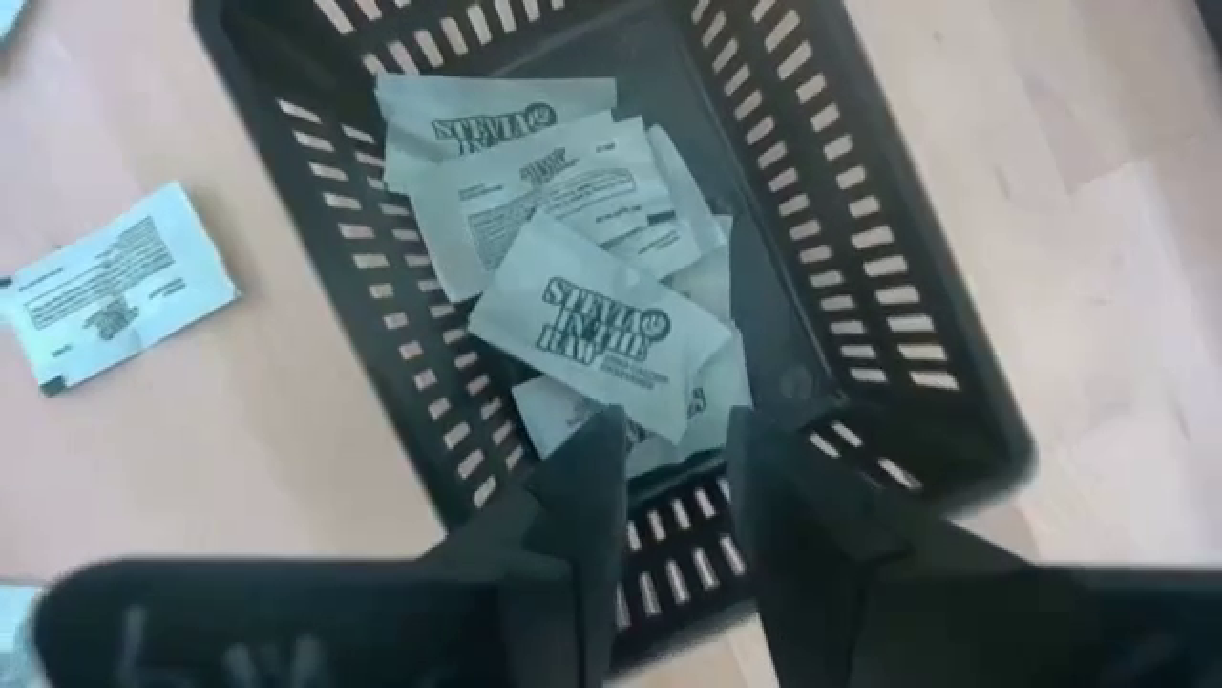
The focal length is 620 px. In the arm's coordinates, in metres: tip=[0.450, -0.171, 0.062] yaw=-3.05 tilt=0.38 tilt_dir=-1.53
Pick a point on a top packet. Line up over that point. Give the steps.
Top packet: pixel (602, 331)
Where the gripper would land: (644, 418)
Gap right in the image ~ -0.011 m
Gap up in the image ~ 0.022 m
Image right, in the arm's axes = (cos(yaw), sin(yaw)) = (cos(-3.05), sin(-3.05)) = (-0.996, -0.091)
Image up, in the arm's axes = (-sin(yaw), cos(yaw)) = (0.091, -0.996)
Move = gap right * image right + gap up * image up = -0.011 * (-0.996, -0.091) + 0.022 * (0.091, -0.996) = (0.013, -0.021) m
Goal = tip + move = (0.450, -0.171) + (0.013, -0.021) = (0.463, -0.192) m
Distance to move = sqrt(0.013**2 + (-0.021)**2) = 0.025 m
Lined up before the move (within 0.02 m)? 0.025 >= 0.02, so no
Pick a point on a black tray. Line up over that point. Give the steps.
Black tray: pixel (863, 270)
Where the gripper would land: (644, 418)
Gap right in the image ~ 0.049 m
Gap up in the image ~ 0.037 m
Image right, in the arm's axes = (cos(yaw), sin(yaw)) = (cos(-3.05), sin(-3.05)) = (-0.996, -0.091)
Image up, in the arm's axes = (-sin(yaw), cos(yaw)) = (0.091, -0.996)
Move = gap right * image right + gap up * image up = 0.049 * (-0.996, -0.091) + 0.037 * (0.091, -0.996) = (-0.045, -0.041) m
Goal = tip + move = (0.450, -0.171) + (-0.045, -0.041) = (0.405, -0.212) m
Distance to move = sqrt((-0.045)**2 + (-0.041)**2) = 0.061 m
Lined up before the move (within 0.02 m)? 0.061 >= 0.02, so no
